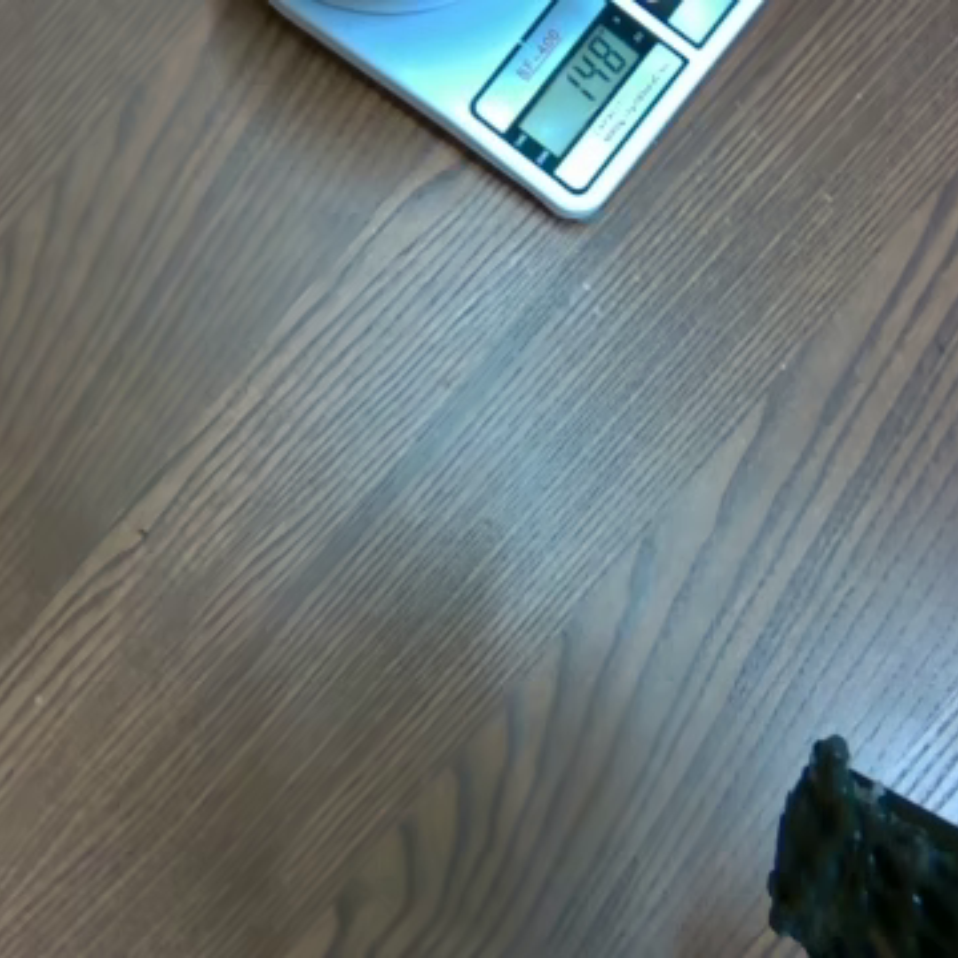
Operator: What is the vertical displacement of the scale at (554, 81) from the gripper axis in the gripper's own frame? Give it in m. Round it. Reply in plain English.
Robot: That's 0.06 meters up, gripper frame.
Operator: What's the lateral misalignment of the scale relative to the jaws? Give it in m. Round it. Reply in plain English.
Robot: Something like 0.07 meters right.
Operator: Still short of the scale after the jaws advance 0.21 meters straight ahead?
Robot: Yep.
